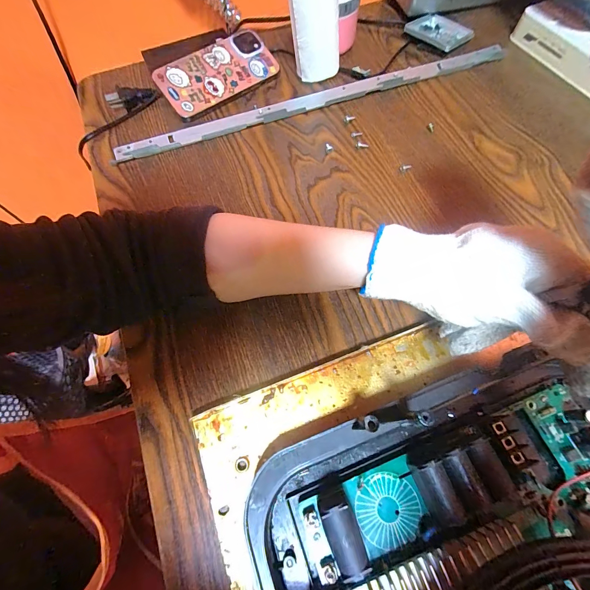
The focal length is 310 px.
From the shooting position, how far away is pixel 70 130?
501 mm

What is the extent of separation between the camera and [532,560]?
16.8 cm

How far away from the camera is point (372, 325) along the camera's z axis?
27.0 centimetres

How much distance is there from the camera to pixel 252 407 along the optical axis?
0.244 m

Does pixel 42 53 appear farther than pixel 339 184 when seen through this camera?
Yes

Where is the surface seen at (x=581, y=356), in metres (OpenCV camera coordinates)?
(0.163, 0.035, 0.180)

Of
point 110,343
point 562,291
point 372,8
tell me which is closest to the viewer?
point 562,291

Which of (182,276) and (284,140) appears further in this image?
(284,140)

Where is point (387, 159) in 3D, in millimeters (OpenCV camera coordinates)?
(101, -148, 339)

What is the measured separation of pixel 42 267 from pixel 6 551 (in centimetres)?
18.8

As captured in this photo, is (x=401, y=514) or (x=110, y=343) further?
(x=110, y=343)

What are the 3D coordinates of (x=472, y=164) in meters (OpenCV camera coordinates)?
(0.189, -0.139, 0.332)

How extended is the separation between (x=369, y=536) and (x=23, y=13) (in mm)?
637

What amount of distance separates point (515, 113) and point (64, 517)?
580mm

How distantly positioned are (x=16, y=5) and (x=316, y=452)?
57.8cm

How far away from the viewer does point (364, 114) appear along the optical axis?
0.360 m

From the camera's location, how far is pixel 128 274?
230mm

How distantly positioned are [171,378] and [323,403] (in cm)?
12.4

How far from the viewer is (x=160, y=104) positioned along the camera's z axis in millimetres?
373

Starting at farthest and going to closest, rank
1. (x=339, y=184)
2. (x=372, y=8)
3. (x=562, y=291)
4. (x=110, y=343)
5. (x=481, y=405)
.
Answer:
1. (x=110, y=343)
2. (x=372, y=8)
3. (x=339, y=184)
4. (x=481, y=405)
5. (x=562, y=291)

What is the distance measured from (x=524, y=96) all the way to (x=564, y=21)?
0.321 ft

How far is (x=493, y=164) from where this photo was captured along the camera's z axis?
333 millimetres

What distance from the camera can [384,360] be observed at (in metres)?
0.256
